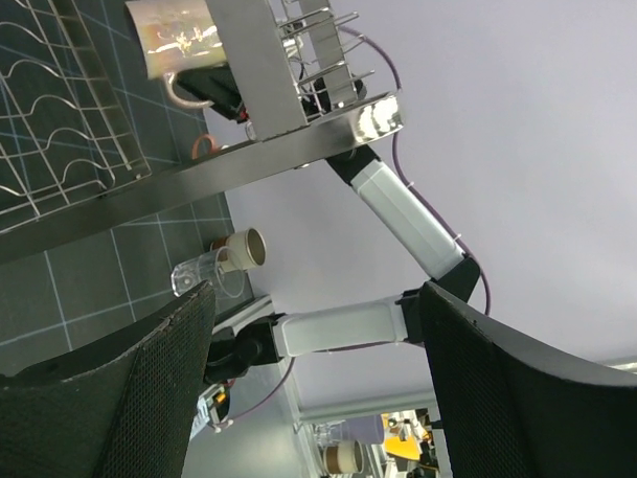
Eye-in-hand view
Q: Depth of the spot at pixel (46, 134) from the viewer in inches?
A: 19.7 inches
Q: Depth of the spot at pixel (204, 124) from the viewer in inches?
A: 34.9 inches
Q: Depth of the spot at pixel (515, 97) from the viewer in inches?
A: 31.1 inches
